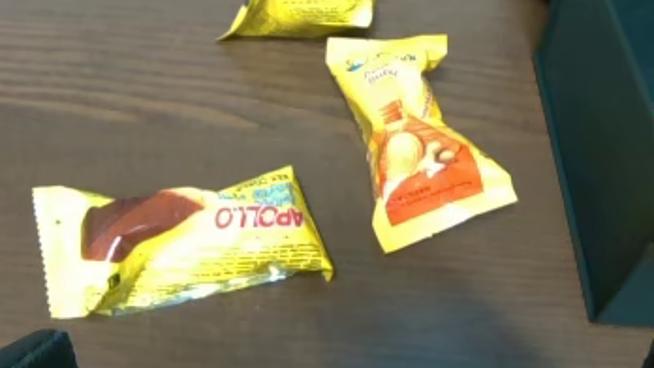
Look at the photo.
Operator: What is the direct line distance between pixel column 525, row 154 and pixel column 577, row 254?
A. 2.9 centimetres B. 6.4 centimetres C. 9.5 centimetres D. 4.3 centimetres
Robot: B.
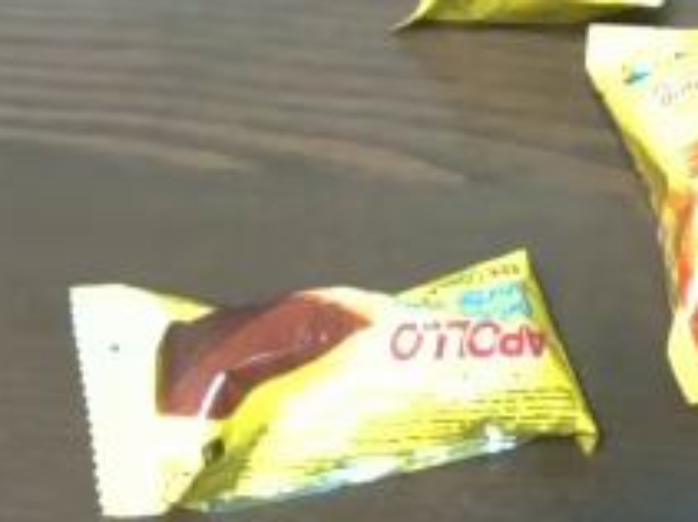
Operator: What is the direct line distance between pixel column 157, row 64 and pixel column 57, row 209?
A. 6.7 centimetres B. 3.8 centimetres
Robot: A.
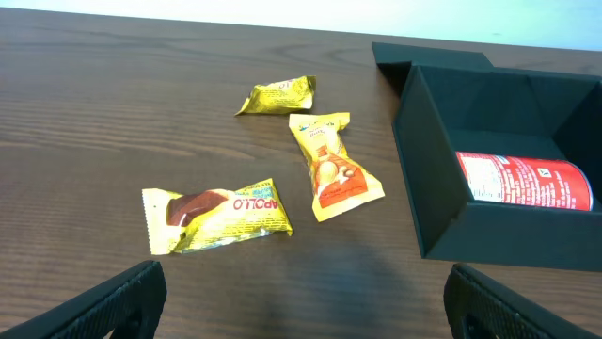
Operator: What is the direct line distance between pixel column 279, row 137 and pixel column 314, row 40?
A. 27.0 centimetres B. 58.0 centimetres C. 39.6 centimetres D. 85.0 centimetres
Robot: A.
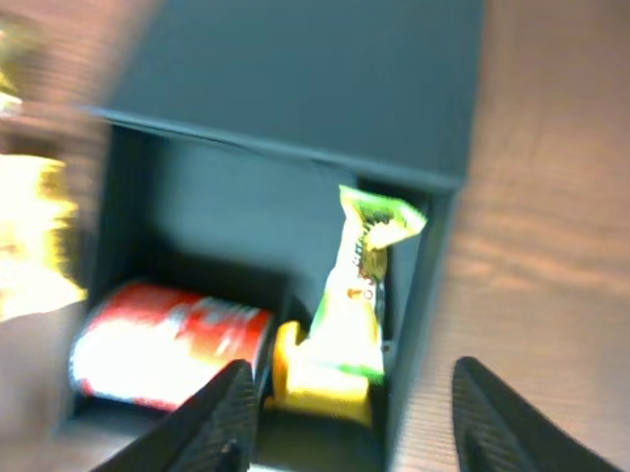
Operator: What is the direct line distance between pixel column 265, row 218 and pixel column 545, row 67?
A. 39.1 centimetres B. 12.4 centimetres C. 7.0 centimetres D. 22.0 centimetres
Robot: D.
